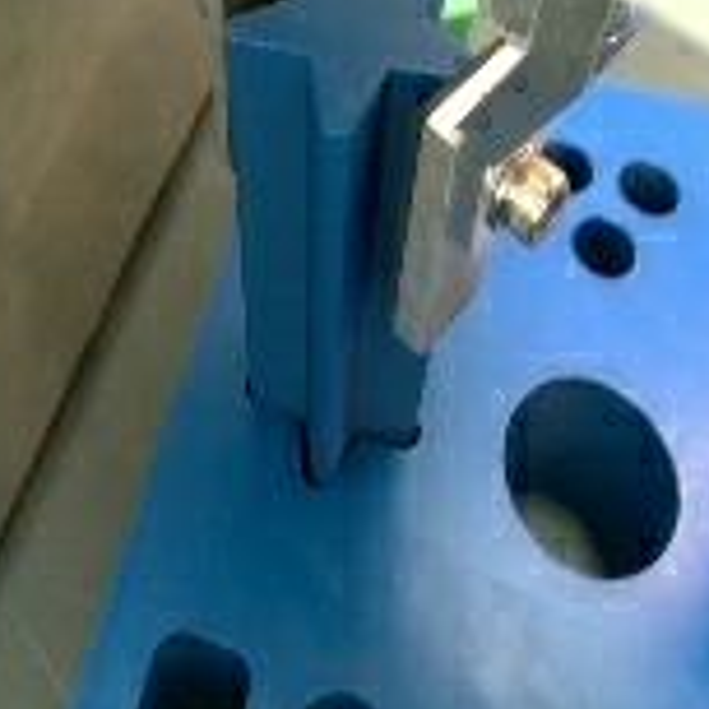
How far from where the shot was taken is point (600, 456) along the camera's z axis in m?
0.21

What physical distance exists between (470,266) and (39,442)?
165mm

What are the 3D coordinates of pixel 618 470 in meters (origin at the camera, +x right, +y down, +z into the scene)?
(0.074, 0.024, 0.210)

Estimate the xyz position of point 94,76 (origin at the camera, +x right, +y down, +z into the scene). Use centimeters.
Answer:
(-9.7, -7.8, 26.4)

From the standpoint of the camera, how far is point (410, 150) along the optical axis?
0.417 feet

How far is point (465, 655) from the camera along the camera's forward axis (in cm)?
16.6

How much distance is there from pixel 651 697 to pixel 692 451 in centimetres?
5.2

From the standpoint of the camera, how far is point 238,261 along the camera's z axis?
0.21 metres

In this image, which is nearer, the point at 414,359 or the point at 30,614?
the point at 414,359

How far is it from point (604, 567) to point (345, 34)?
14.9 cm

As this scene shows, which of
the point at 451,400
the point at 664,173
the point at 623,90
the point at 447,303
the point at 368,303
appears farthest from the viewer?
the point at 623,90

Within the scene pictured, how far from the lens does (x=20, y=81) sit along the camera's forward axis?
24.0 cm

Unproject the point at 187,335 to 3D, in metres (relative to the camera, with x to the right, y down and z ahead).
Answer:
(-0.060, -0.005, 0.258)

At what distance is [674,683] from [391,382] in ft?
0.26

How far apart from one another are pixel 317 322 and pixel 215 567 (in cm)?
5.5

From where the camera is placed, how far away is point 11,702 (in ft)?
0.66

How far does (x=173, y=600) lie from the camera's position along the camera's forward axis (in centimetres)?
16.6

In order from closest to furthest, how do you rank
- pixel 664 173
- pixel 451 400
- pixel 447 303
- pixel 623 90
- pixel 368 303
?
pixel 447 303
pixel 368 303
pixel 451 400
pixel 664 173
pixel 623 90

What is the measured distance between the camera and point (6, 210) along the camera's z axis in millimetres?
230

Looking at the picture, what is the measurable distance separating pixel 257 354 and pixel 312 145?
2.08 inches

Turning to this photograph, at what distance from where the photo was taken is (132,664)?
0.514 feet

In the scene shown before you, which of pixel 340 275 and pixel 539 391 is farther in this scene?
pixel 539 391

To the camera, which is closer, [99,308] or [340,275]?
[340,275]
